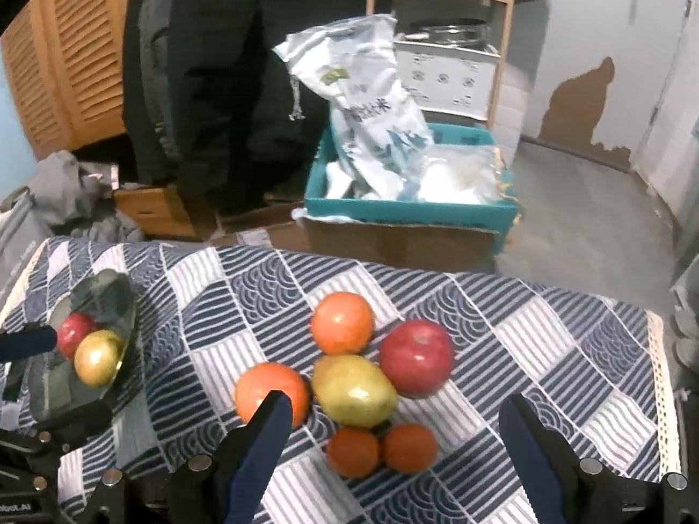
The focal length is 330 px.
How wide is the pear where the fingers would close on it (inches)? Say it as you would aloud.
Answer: Two inches.
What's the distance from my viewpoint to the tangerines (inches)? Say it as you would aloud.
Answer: Ten inches.
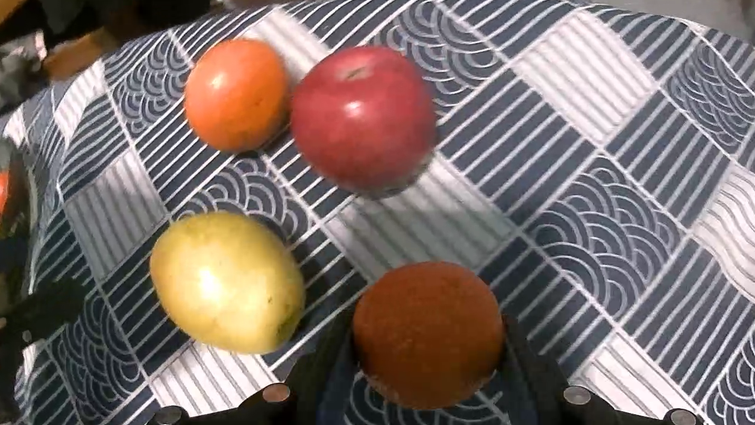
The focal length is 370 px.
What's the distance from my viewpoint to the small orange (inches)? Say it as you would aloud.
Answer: Four inches.
